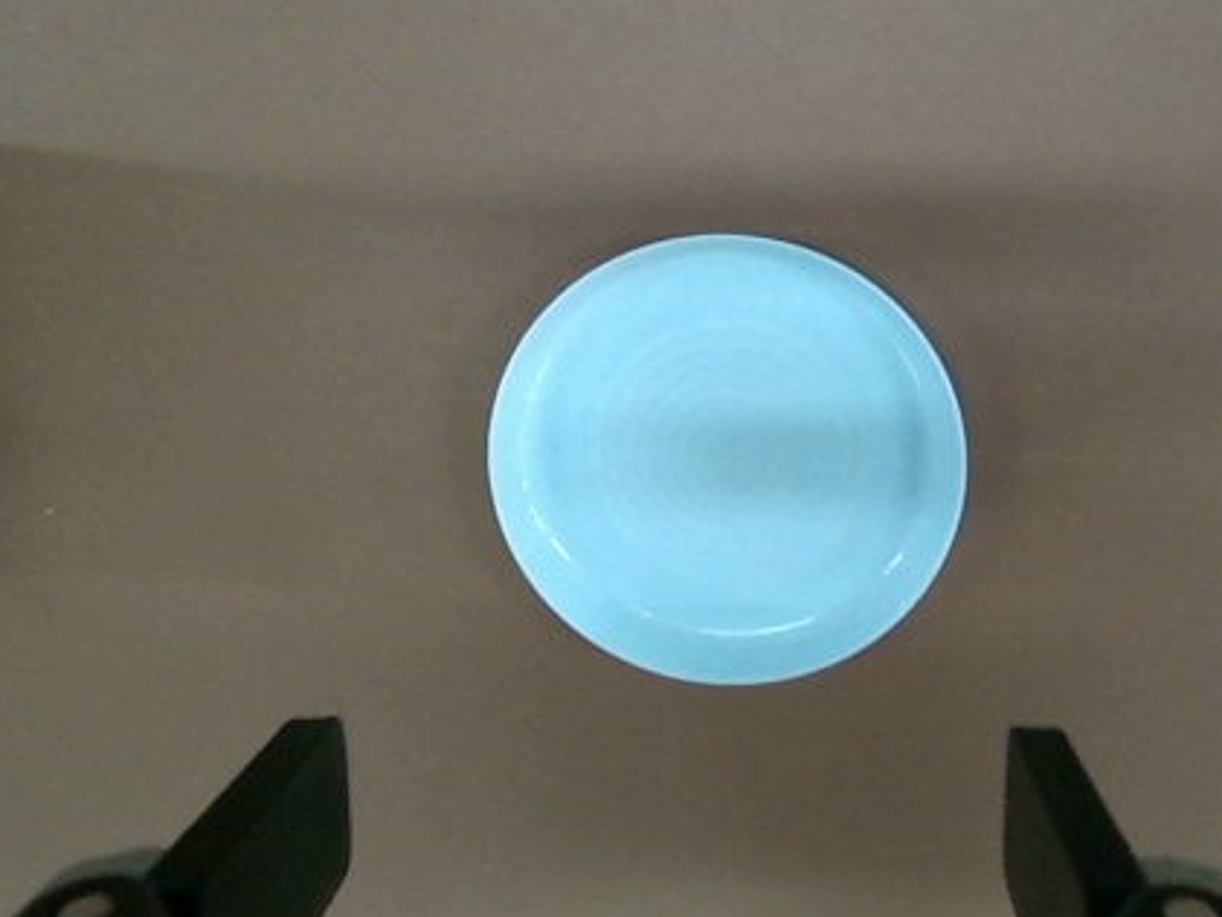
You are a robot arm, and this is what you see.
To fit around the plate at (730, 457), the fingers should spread 18.9 cm.
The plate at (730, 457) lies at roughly 44.9 cm from the camera.
